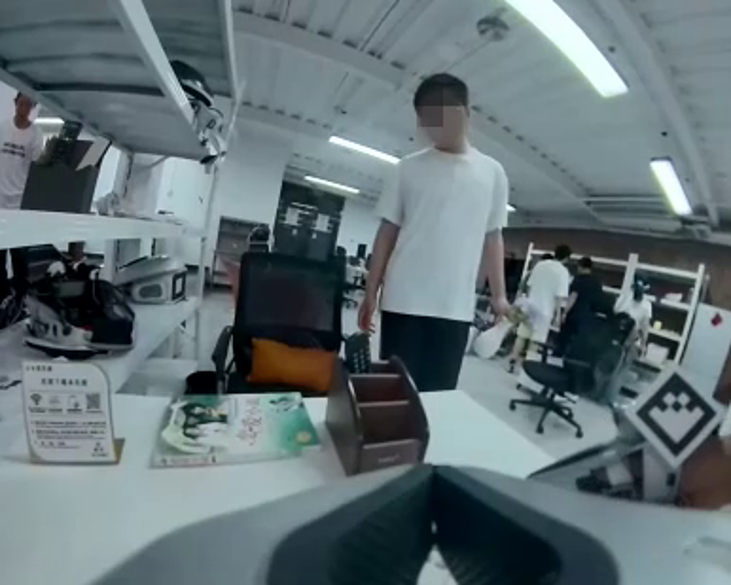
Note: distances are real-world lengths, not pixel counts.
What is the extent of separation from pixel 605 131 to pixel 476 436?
3321mm

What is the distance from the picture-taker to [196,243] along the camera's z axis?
4862 millimetres

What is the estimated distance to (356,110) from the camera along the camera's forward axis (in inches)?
138.18

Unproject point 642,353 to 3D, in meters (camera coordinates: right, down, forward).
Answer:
(3.469, 0.705, 2.516)

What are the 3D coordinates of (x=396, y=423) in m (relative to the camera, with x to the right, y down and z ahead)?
(0.039, 0.180, 0.367)

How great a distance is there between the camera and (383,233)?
44.27 inches

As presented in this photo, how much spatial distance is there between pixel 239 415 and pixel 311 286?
100.6 centimetres

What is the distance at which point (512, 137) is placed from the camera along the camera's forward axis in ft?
9.586

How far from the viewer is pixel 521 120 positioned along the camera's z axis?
259.6 cm

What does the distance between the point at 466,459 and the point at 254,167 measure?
575.5 cm

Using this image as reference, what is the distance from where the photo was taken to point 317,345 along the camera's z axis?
1.316m

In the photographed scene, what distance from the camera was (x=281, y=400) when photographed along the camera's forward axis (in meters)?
0.463

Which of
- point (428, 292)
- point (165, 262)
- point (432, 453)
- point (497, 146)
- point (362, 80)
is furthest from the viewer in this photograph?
point (497, 146)

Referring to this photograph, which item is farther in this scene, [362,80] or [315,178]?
[315,178]

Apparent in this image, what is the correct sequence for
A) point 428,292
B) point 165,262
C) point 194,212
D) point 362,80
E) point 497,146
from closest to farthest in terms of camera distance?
1. point 428,292
2. point 165,262
3. point 362,80
4. point 497,146
5. point 194,212

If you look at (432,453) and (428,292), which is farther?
(428,292)

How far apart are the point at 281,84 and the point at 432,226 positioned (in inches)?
135.00

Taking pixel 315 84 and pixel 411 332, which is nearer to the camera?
pixel 411 332

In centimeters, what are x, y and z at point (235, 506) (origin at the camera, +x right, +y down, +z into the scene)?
(-14.9, 22.1, 25.2)

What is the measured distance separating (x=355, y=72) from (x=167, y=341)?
8.832 feet

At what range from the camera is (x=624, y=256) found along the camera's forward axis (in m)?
3.296

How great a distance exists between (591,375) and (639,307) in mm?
1876

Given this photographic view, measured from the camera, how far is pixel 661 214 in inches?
103.69
